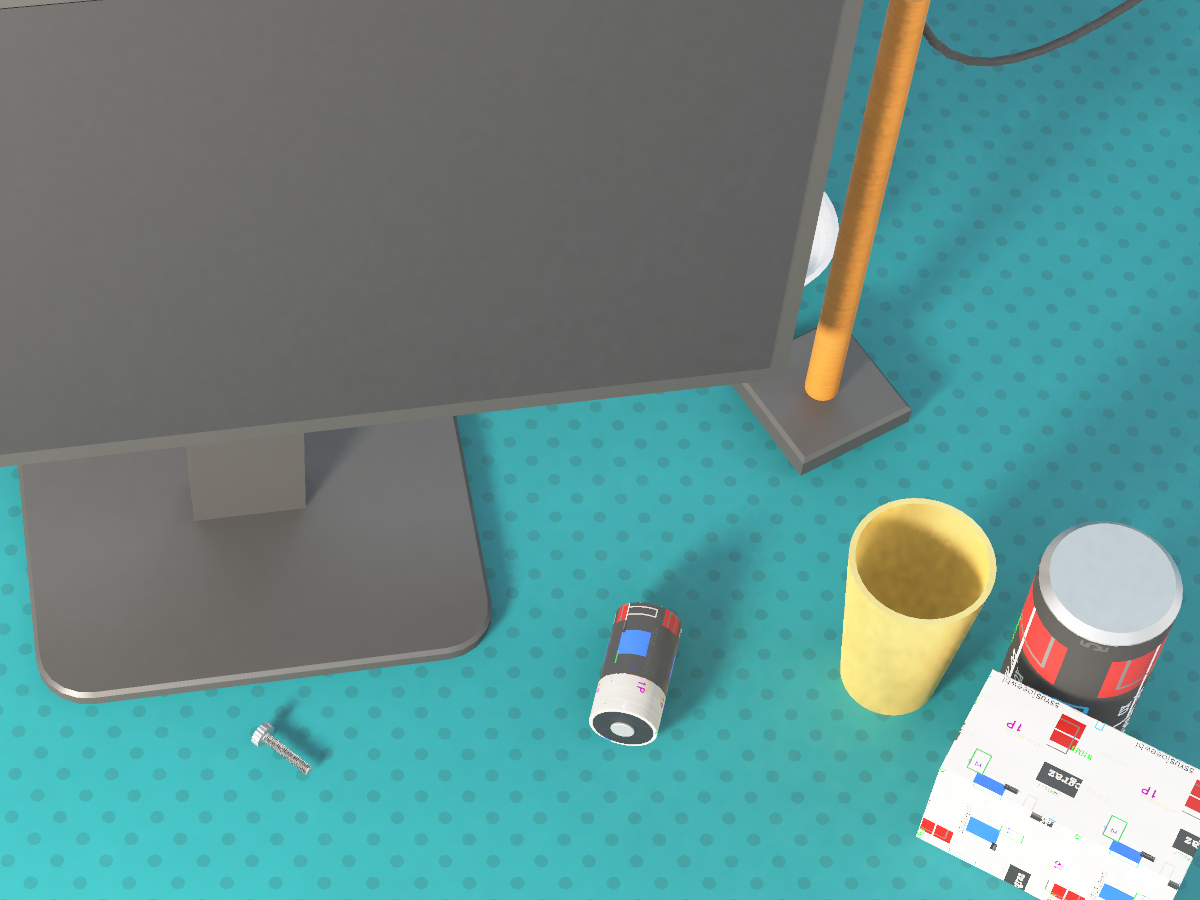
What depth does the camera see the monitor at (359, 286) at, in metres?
About 1.32 m
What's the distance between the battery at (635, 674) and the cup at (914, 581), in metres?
About 0.14 m
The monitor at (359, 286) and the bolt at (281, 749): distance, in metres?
About 0.24 m
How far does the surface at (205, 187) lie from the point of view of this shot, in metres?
About 1.25 m
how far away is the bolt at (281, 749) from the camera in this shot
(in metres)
About 1.41 m
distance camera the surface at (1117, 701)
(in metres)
About 1.40 m
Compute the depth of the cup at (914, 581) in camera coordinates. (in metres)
About 1.44 m
